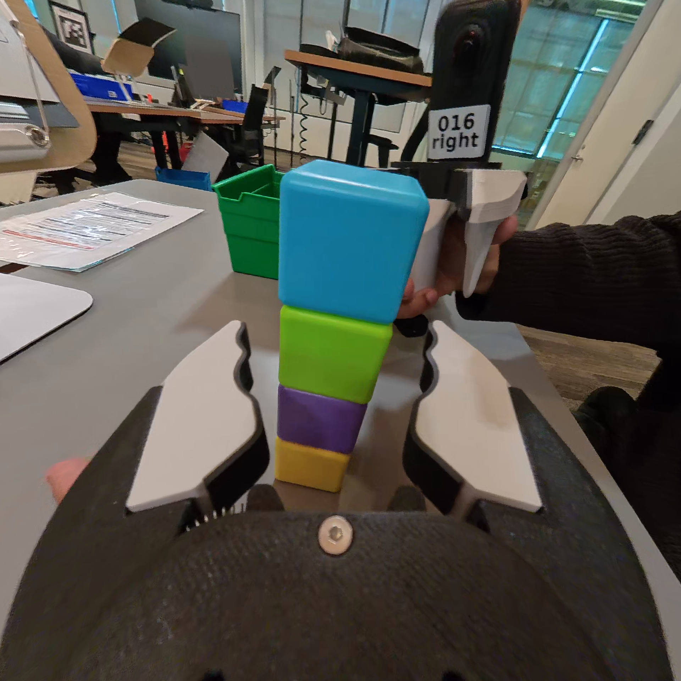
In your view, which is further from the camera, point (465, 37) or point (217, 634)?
point (465, 37)

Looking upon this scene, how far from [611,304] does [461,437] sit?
32.0cm

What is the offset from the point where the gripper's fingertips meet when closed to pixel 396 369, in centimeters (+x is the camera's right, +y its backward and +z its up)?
(5.6, -13.2, -3.7)

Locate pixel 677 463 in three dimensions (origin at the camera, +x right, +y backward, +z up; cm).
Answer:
(27.1, -23.0, -9.9)

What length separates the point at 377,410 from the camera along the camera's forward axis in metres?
0.233

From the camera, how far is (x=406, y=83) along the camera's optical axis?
1.339 metres

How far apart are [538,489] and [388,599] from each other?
40mm

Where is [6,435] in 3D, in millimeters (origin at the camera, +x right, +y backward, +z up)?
(-203, -174, -58)

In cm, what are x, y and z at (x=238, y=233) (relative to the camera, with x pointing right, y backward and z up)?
(-12.0, -33.8, 12.7)

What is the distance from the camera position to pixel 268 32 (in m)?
4.899

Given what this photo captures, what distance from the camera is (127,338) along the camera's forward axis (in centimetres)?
25.4

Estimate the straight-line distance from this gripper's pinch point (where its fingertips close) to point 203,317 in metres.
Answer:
0.206

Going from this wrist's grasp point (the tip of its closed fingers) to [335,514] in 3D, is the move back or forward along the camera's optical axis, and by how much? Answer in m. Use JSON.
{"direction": "back", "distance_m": 0.091}

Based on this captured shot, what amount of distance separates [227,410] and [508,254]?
28.0 cm

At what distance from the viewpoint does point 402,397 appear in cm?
24.9

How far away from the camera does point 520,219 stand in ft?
13.724

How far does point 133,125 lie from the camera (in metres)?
1.879

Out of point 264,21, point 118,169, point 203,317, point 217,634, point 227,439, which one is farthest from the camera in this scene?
point 264,21

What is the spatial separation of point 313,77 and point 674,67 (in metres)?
2.664

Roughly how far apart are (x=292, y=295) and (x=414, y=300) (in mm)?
142

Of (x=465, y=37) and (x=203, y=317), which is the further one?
(x=203, y=317)

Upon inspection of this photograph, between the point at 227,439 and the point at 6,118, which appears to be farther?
the point at 6,118

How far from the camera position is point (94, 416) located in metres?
0.192

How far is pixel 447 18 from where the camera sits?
16.5 centimetres

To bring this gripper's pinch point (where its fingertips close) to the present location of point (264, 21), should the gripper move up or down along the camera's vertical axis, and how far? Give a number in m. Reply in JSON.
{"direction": "up", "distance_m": 5.398}

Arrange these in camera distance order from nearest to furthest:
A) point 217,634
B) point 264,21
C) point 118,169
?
point 217,634, point 118,169, point 264,21

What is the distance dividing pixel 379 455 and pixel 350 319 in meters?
0.136
